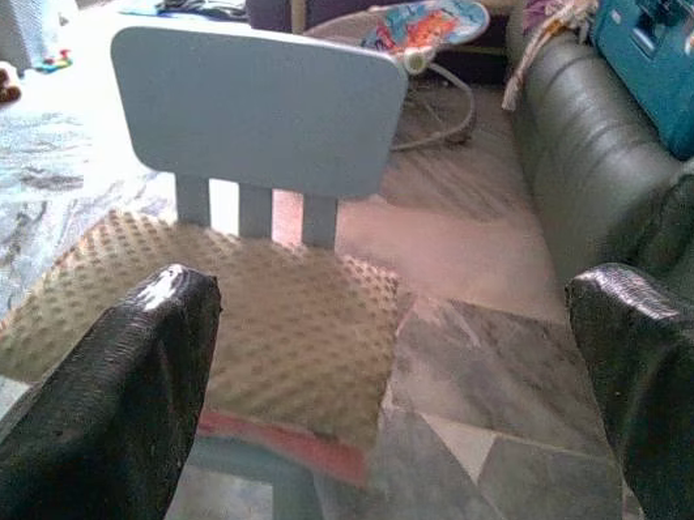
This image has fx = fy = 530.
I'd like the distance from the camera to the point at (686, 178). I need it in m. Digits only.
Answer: 0.723
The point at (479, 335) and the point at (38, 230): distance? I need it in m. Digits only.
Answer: 1.083
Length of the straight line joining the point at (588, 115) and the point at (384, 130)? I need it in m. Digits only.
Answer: 0.601
